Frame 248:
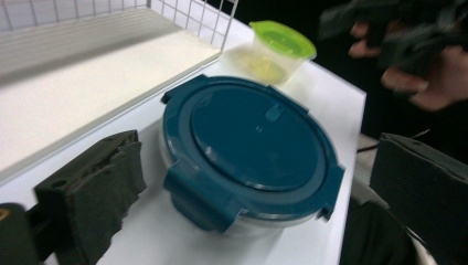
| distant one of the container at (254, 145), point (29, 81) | point (29, 81) |
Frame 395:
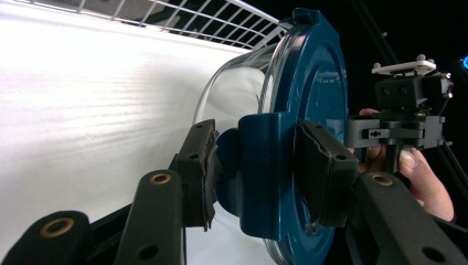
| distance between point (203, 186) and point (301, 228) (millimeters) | 74 |
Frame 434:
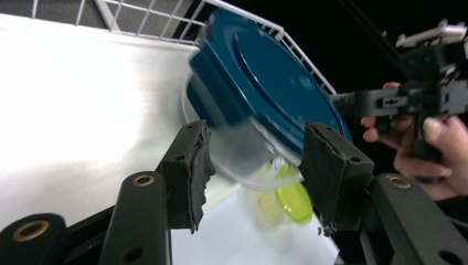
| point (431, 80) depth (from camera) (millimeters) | 244 |
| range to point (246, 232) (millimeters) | 424 |
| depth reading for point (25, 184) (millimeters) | 251 |
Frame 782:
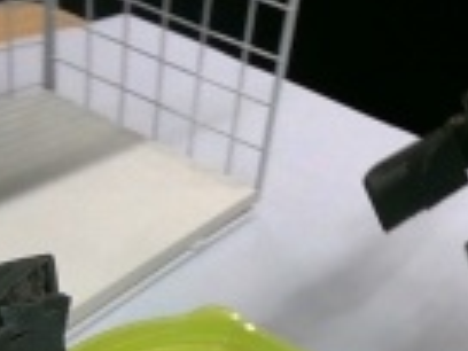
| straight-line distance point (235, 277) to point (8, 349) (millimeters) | 289 |
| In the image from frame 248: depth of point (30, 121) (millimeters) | 195 |
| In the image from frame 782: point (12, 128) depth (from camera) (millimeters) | 434 |
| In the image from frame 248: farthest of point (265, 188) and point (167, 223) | point (167, 223) |
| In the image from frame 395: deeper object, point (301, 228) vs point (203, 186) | point (301, 228) |
